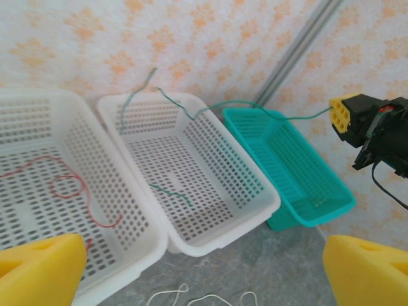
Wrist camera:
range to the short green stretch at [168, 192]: 52 centimetres
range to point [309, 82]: 72 centimetres
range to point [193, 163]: 61 centimetres
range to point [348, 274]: 8 centimetres
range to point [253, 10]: 55 centimetres
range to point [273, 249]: 55 centimetres
